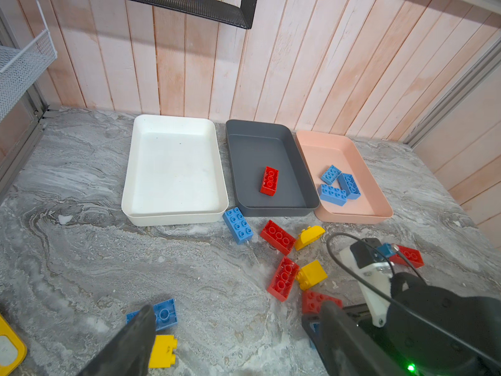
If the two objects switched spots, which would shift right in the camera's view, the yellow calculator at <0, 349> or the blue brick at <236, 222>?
the yellow calculator
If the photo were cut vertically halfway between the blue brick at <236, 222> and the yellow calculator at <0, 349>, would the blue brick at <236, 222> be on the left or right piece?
right
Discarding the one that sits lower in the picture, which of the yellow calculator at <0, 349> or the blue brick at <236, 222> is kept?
the blue brick
